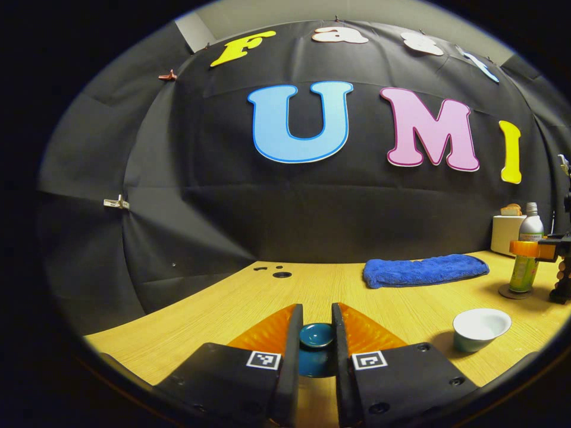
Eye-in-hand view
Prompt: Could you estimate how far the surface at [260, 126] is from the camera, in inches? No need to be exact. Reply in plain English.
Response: The depth of the surface at [260, 126] is 21 inches.

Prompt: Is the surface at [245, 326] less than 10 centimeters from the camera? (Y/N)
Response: N

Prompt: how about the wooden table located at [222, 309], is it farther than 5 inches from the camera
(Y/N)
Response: Y

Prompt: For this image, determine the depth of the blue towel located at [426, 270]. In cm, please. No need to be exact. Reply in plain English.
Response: The depth of the blue towel located at [426, 270] is 36 centimeters.

